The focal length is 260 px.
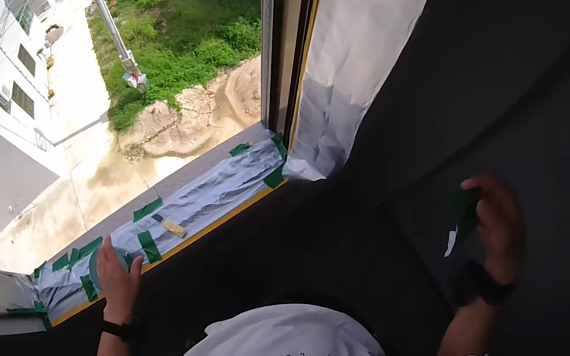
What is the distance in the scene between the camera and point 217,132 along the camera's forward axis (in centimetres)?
769.4

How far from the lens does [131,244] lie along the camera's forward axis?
592 mm

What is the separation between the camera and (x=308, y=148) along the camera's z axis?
592 millimetres

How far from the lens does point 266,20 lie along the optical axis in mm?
432

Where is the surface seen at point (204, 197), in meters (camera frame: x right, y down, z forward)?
(-0.212, 0.051, 0.669)

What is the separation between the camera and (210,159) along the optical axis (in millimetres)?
740

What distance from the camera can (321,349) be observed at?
1.031 feet

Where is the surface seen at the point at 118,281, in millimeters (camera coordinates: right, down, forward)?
(-306, 195, 389)

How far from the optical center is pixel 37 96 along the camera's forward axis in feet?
22.80

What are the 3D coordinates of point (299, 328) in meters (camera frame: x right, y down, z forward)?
(0.027, 0.238, 0.369)

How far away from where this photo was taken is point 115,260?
40.9 cm

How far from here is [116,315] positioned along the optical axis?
1.168 feet
